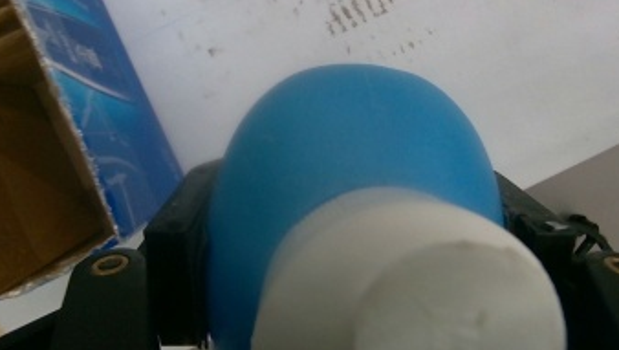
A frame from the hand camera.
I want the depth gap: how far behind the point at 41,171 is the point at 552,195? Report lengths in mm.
756
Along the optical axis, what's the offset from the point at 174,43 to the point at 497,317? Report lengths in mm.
-319
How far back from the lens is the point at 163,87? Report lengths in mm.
376
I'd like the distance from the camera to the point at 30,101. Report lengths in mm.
349
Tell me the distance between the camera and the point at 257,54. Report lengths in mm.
380
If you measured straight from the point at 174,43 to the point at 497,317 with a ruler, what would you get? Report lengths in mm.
383
